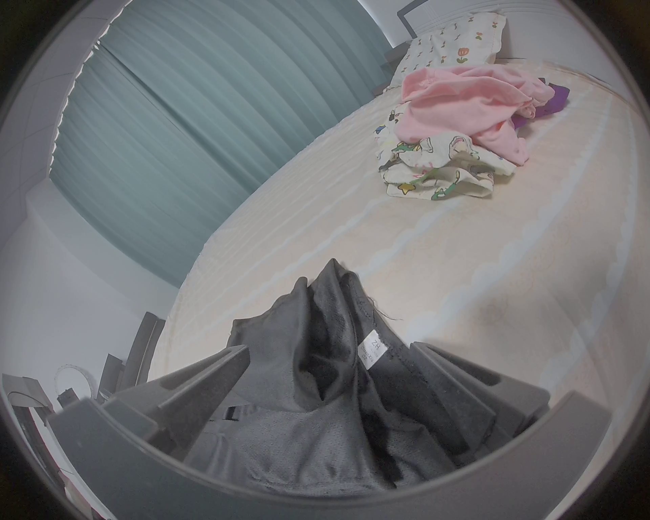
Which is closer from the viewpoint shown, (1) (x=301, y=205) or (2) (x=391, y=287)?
(2) (x=391, y=287)

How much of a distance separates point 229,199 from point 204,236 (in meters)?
0.52

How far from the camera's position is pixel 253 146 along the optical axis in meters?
1.13

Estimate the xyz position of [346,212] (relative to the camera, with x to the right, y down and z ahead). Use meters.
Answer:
(0.030, -0.067, 0.240)

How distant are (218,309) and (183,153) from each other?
1.49m

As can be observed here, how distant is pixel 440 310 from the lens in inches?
3.97

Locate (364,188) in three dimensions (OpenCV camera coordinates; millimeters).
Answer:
(58, -105, 243)

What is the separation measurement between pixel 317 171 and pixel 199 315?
0.50 meters

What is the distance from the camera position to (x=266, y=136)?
3.611ft

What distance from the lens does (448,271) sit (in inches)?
4.39

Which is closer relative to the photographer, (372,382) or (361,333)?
(372,382)

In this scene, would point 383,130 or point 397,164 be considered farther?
point 383,130

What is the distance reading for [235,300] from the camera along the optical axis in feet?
0.99

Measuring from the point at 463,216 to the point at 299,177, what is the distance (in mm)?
509

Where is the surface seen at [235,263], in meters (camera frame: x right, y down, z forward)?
(-0.228, 0.009, 0.419)

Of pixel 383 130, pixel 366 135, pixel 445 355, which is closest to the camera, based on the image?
pixel 445 355

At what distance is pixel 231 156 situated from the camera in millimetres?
1140

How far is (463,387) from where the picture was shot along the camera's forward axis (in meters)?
0.04

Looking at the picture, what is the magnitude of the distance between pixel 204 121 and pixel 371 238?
5.092 feet

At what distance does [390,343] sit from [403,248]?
0.265 ft

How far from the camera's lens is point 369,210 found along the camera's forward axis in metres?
0.21

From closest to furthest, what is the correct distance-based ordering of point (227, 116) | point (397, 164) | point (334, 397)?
point (334, 397)
point (397, 164)
point (227, 116)

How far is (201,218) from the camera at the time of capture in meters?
1.44
